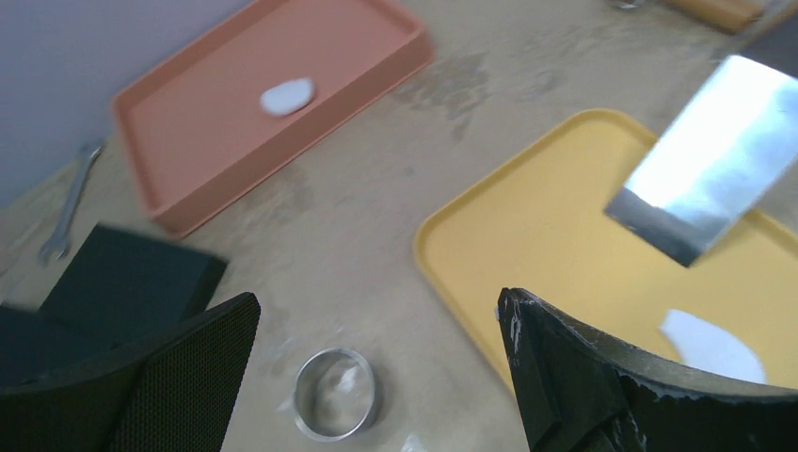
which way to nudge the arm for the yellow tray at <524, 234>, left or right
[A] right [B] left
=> A
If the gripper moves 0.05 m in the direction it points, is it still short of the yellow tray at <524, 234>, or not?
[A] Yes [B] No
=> A
